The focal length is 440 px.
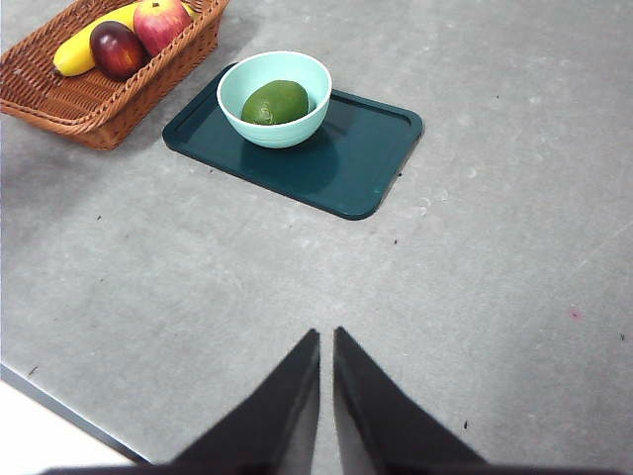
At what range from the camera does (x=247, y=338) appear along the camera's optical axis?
37.6 centimetres

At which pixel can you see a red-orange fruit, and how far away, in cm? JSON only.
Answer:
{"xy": [160, 23], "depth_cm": 53.0}

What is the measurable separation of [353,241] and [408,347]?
113 millimetres

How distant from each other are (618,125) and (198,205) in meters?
0.462

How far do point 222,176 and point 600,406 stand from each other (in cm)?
39.8

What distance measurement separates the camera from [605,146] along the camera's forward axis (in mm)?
474

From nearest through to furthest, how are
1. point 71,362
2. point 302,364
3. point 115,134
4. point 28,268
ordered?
point 302,364 → point 71,362 → point 28,268 → point 115,134

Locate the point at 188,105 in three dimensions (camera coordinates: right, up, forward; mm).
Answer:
(-163, 157, 538)

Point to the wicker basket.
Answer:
(90, 104)

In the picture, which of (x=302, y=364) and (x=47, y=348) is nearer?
(x=302, y=364)

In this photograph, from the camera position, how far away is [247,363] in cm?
36.4

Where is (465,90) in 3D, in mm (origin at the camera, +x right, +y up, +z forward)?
(169, 175, 536)

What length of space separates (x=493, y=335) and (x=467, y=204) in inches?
5.38

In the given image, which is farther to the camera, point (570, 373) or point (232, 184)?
point (232, 184)

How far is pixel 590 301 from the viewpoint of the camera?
378 millimetres

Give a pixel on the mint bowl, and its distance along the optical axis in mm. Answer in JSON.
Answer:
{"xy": [274, 127], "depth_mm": 433}

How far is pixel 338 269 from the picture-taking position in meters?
0.409

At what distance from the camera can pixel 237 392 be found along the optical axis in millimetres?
351

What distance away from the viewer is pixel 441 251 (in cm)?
41.3

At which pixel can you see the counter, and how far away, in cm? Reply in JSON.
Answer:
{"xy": [495, 296], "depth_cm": 38.5}

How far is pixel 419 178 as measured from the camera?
0.464 meters

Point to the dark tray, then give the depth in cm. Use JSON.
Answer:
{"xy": [367, 157], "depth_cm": 48.0}

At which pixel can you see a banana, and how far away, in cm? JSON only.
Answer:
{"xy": [81, 47], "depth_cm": 54.6}
